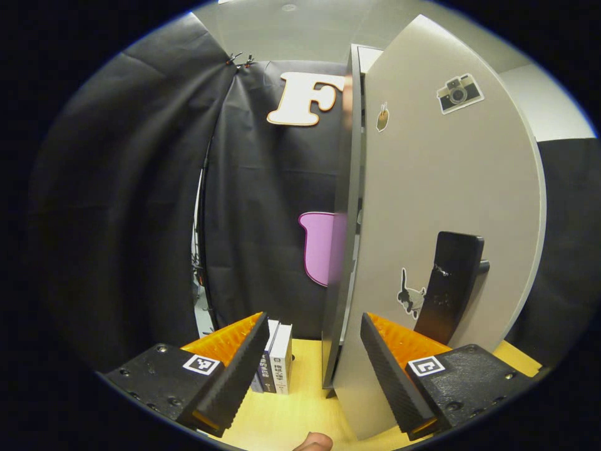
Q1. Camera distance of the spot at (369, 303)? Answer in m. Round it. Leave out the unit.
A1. 0.23

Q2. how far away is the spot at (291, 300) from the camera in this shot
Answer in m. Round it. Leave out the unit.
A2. 0.65

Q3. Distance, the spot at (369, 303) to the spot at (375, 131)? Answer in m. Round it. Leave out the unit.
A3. 0.27

